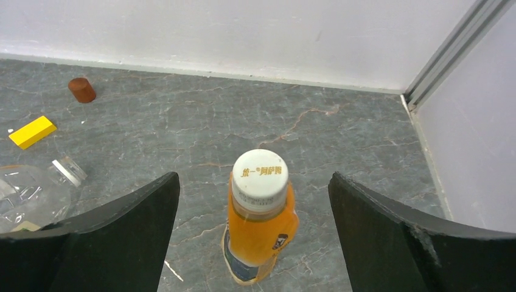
Which half of the picture would contain the yellow block at <36, 130>, left or right, after a flip that keeps the top and bottom edges where they are?
A: left B: right
B
To tow the small dark brown cylinder at <80, 86> further from the centre of the photo, which side of it should the rope be tied to, right or left?
A: right B: left
B
If the camera were pointing due north, would the small dark brown cylinder at <80, 86> be west or east of the orange bottle at <262, 216>?
A: east B: west
B
With y measured upward from the image's bottom edge, is the y of the orange bottle at <262, 216> greater than the y of the small dark brown cylinder at <80, 86>?
A: yes B: no
B
Which direction, right or left as seen in the image, should the yellow block at <36, 130> be nudged to get it closer to the orange bottle at <262, 216>?
A: right B: left
A
